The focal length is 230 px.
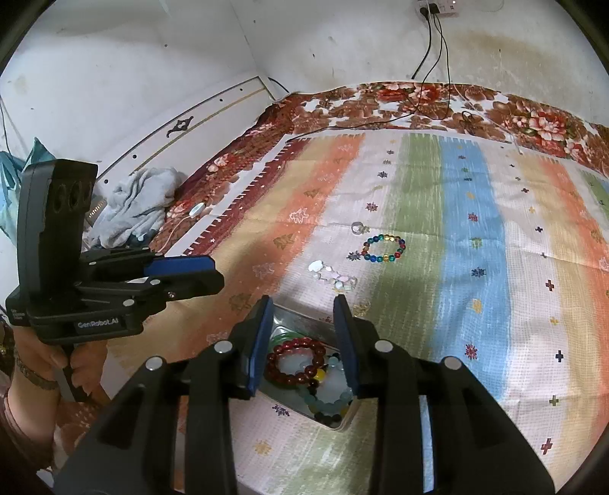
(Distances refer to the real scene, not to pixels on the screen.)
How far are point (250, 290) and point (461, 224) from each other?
35.9 cm

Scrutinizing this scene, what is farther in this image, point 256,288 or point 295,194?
point 295,194

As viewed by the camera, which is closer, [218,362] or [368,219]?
[218,362]

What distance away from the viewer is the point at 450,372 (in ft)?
0.20

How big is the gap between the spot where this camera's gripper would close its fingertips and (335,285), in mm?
199

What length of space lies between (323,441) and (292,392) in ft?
0.23

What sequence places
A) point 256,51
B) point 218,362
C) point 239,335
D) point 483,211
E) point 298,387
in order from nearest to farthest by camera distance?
point 218,362 < point 239,335 < point 298,387 < point 483,211 < point 256,51

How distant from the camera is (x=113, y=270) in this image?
0.14 m

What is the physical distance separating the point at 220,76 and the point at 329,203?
3.226ft

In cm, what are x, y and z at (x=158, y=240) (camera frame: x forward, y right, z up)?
(52.8, -38.5, 1.5)

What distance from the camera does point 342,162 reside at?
557mm

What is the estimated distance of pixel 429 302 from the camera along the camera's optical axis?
26.1 centimetres

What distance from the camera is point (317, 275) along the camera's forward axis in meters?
0.34

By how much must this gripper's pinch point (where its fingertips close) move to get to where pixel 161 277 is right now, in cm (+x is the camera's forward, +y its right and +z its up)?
(0.1, -9.3, 1.7)

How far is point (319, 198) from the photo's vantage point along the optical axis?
0.47 m

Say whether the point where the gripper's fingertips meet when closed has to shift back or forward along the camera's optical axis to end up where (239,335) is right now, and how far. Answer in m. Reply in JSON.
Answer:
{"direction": "back", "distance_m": 0.037}

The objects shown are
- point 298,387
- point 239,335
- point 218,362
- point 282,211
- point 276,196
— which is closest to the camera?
point 218,362

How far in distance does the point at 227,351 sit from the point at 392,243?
31.9 centimetres

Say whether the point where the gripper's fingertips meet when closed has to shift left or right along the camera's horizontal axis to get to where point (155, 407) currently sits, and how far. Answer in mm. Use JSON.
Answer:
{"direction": "left", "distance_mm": 46}

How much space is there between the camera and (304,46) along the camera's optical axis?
0.85 metres

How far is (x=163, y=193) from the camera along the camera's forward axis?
60.2cm

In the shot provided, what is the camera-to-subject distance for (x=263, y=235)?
0.45m

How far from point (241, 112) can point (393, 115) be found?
719 mm

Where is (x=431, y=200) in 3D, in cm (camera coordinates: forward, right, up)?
(38.1, 23.4, 8.4)

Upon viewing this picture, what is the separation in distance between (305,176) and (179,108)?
720 millimetres

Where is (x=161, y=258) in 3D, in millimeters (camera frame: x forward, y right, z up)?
(163, -115, -10)

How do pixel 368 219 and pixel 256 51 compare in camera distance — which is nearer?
pixel 368 219
